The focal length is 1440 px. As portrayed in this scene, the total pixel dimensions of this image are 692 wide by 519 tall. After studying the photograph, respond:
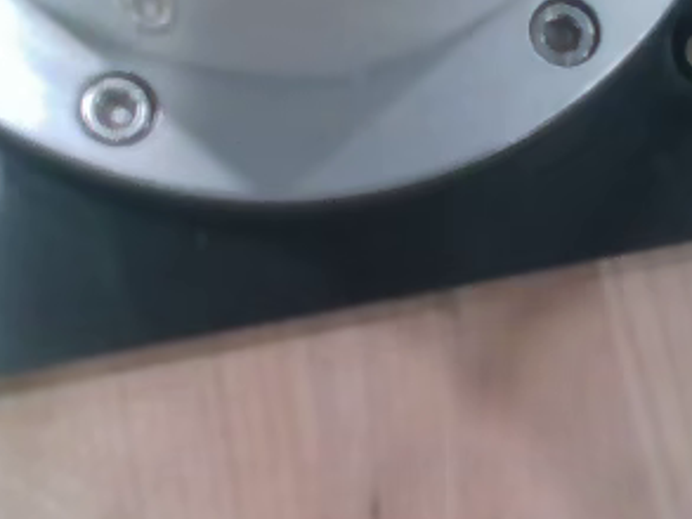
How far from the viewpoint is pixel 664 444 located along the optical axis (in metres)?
0.183

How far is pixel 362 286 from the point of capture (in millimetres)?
164

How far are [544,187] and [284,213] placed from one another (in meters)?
0.030

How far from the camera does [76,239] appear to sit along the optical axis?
0.178m

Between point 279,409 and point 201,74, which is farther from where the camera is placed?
point 279,409

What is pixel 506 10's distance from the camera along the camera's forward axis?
0.133 m

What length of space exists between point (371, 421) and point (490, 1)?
72 millimetres

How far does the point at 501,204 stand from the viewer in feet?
0.546

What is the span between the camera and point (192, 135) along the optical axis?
0.162 metres

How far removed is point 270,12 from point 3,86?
6.1 centimetres

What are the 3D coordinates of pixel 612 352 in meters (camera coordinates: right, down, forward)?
(0.035, 0.012, 0.184)

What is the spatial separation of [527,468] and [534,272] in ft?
0.082

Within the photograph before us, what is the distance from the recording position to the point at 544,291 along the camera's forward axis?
18.5 cm

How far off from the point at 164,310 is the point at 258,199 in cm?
2.3

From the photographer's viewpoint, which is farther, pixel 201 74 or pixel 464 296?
pixel 464 296

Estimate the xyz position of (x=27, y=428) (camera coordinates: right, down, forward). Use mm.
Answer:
(-39, 21, 181)

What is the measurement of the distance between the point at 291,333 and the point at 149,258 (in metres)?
0.023

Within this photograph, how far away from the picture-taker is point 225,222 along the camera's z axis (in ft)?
0.549

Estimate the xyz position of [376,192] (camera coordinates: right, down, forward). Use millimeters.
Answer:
(3, -8, 165)

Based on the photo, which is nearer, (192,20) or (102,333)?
(192,20)

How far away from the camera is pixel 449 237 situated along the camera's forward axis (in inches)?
6.54
